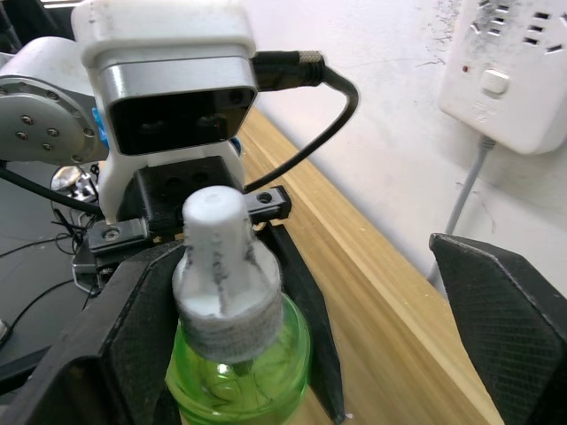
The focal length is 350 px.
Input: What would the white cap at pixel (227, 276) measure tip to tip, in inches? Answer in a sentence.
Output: Lengthwise, the white cap at pixel (227, 276) comes in at around 1.8in.
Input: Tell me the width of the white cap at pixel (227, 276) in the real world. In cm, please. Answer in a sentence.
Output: A gripper closing on the white cap at pixel (227, 276) needs an opening of about 2.7cm.
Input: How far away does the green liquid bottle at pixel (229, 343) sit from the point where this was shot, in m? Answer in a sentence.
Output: The range from the camera to the green liquid bottle at pixel (229, 343) is 0.083m.
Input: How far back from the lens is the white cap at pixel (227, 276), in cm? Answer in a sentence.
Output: The distance between the lens and the white cap at pixel (227, 276) is 8.1cm.
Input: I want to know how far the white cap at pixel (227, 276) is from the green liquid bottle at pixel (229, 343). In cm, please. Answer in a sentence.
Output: Between the white cap at pixel (227, 276) and the green liquid bottle at pixel (229, 343), the distance is 1.7cm.
